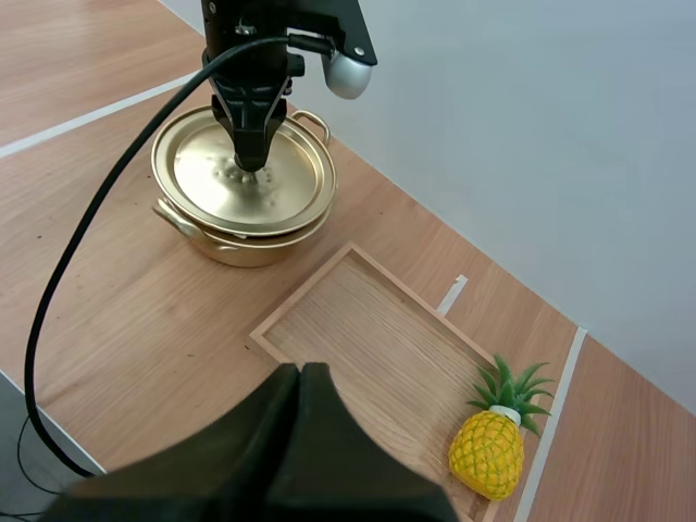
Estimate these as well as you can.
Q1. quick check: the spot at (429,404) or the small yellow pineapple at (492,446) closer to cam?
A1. That would be the small yellow pineapple at (492,446).

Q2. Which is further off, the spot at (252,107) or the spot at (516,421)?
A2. That's the spot at (516,421).

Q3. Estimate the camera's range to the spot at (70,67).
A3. Its depth is about 0.501 m.

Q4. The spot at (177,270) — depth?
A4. Roughly 0.410 m from the viewpoint.

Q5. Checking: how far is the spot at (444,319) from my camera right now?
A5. The depth is 0.452 m.

